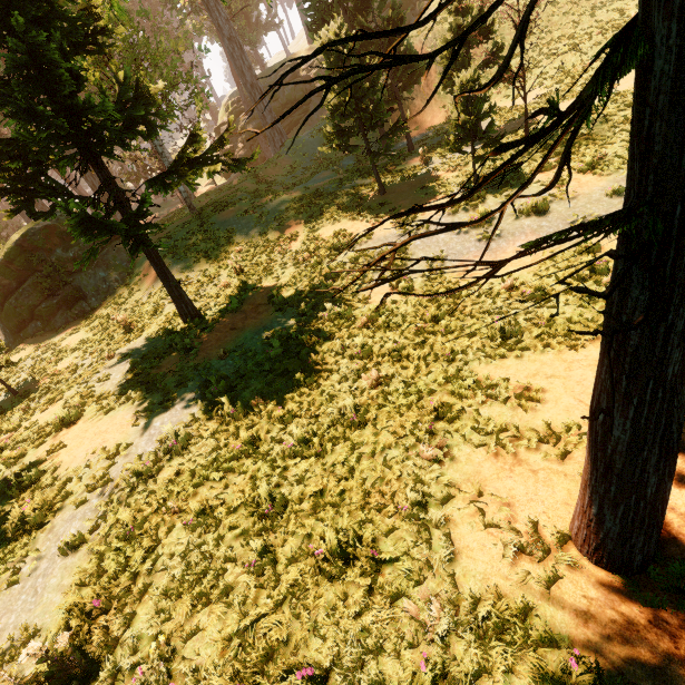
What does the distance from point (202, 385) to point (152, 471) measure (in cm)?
292

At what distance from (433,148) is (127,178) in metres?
38.5

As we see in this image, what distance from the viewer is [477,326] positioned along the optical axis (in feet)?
28.1

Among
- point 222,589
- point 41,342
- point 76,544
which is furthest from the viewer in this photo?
point 41,342

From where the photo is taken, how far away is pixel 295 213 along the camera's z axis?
1789 cm

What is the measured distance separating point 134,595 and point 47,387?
38.2ft

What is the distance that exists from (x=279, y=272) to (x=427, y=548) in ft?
40.3

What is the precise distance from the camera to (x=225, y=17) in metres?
27.2

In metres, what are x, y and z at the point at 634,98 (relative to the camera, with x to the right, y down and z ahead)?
(1.57, -1.31, 1.92)

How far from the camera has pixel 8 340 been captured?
20.3 meters

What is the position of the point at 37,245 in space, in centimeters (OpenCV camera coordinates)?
(-1569, -498, 1827)

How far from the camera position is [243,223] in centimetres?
1897

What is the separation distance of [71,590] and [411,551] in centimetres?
501

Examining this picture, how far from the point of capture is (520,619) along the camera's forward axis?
11.9 ft

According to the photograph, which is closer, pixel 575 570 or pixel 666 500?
pixel 666 500

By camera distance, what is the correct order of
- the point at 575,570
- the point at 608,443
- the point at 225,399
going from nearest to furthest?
the point at 608,443 < the point at 575,570 < the point at 225,399

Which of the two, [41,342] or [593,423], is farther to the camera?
[41,342]

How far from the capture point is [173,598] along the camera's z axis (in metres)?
4.78

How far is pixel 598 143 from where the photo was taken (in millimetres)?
12056

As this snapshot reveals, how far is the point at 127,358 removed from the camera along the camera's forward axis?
12.3m

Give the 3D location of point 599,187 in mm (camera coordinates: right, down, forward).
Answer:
(7510, -4517, 10438)

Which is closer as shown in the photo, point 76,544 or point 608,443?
point 608,443

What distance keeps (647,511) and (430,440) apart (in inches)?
125
